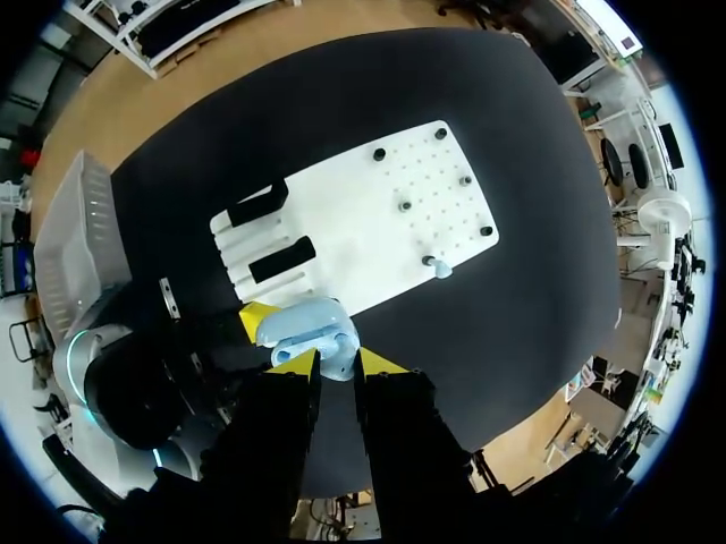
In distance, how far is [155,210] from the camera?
238 mm

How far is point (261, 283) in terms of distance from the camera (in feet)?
0.790

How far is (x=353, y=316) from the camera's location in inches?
9.79

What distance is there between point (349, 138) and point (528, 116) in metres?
0.288

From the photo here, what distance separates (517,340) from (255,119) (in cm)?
44.1

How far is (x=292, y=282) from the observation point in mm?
241

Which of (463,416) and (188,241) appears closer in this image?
(188,241)

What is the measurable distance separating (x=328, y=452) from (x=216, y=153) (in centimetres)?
42.3

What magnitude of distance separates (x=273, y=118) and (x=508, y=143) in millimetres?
303

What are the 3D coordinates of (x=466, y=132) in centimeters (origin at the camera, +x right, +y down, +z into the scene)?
(14.7, -16.4, 23.8)

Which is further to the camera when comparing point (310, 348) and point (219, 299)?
point (219, 299)

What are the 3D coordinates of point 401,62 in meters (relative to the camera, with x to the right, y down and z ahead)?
(0.071, -0.270, 0.230)

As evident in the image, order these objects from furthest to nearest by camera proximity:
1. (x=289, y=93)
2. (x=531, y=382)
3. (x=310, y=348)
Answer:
1. (x=531, y=382)
2. (x=289, y=93)
3. (x=310, y=348)

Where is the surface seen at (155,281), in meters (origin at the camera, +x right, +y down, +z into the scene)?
(-0.253, 0.022, 0.243)

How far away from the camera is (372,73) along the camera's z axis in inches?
9.12

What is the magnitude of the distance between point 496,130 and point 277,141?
0.915 ft

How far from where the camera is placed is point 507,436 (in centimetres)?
27.1

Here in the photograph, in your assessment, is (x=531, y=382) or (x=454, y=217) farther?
(x=531, y=382)

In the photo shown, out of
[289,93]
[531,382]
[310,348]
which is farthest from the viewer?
[531,382]

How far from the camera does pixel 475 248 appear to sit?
0.243m

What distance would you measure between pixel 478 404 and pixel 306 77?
496mm

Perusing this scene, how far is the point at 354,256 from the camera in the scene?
0.789 feet

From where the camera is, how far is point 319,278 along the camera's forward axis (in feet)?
0.792
